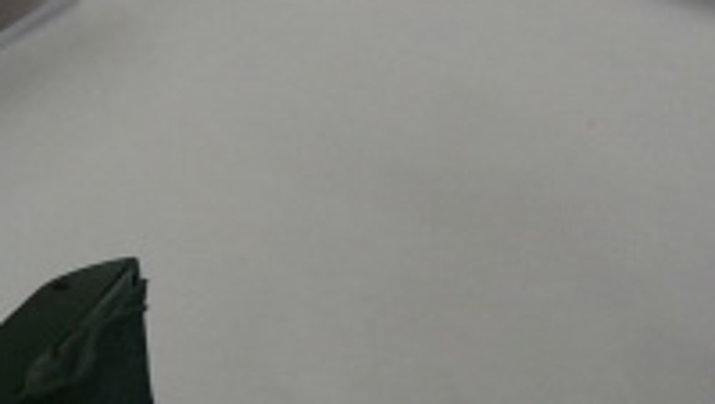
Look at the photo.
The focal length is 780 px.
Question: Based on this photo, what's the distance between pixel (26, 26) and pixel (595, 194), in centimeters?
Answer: 17.3 cm

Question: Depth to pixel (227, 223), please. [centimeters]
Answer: 18.8 cm

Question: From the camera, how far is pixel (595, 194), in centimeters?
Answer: 18.6 cm

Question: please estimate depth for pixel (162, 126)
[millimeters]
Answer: 209 mm

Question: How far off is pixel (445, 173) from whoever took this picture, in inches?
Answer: 7.6 in

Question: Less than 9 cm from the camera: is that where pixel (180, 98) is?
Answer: nope

